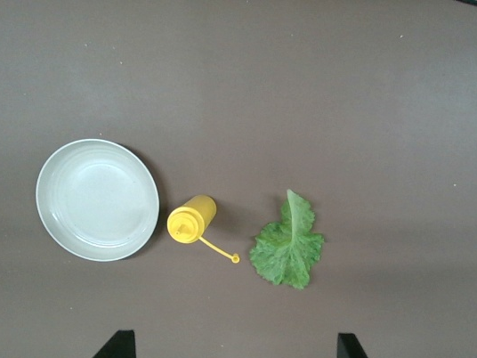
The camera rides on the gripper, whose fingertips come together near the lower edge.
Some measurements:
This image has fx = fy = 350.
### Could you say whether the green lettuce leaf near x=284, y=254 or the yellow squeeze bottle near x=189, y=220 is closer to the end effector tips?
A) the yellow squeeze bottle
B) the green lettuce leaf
A) the yellow squeeze bottle

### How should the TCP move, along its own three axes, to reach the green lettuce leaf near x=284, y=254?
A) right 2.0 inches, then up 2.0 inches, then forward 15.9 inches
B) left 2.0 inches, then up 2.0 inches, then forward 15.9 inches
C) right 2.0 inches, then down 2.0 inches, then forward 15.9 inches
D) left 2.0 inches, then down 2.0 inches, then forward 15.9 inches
C) right 2.0 inches, then down 2.0 inches, then forward 15.9 inches

